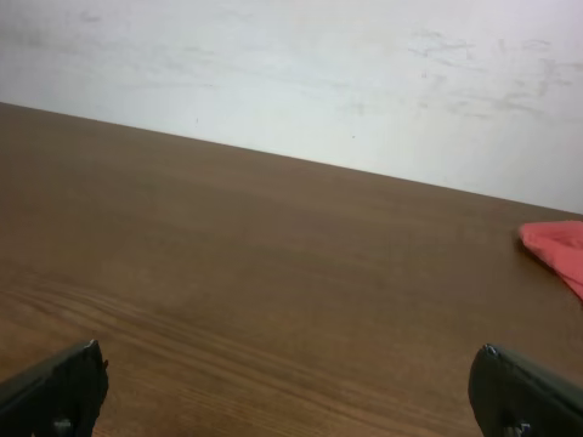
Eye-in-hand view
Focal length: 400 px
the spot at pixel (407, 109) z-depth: 56.5 cm
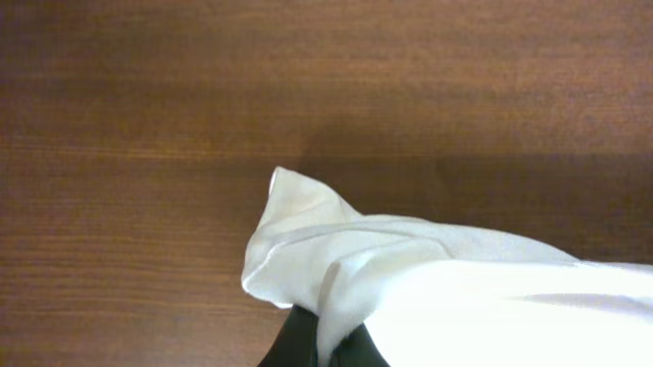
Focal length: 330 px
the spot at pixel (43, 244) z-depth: 23.9 cm
